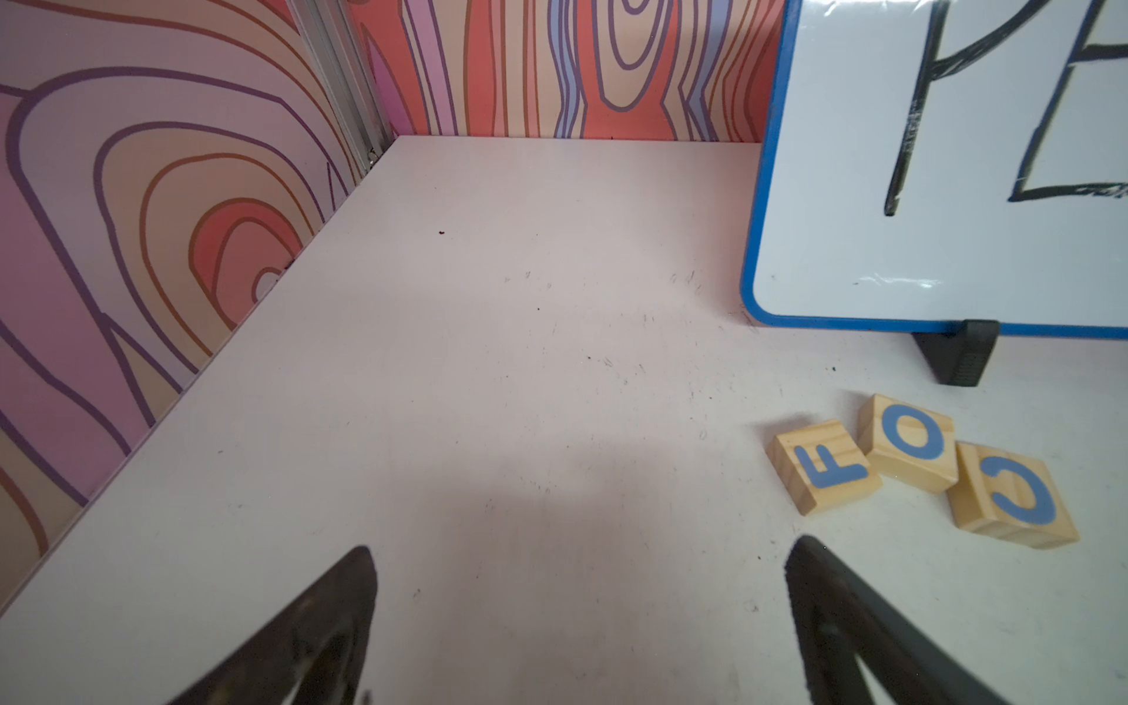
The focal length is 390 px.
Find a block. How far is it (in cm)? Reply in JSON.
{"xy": [1004, 497], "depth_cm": 15.0}
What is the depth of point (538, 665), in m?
0.138
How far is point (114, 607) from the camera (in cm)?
15.5
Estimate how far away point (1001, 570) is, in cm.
14.8
